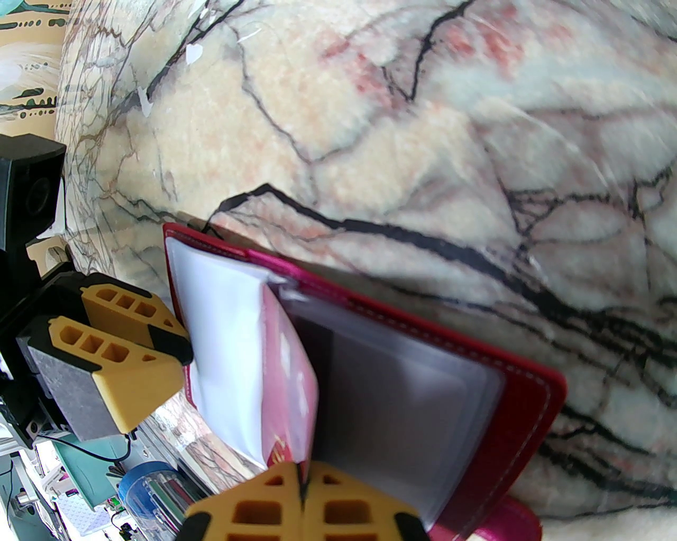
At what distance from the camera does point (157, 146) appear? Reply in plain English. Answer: Maybe 159 mm.
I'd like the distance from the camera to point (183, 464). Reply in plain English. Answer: Close to 255 mm.
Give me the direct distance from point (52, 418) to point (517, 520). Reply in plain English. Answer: 200 mm
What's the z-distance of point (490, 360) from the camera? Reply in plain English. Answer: The camera is 67 mm from point (490, 360).
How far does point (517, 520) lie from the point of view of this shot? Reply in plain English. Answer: Roughly 62 mm from the viewpoint.
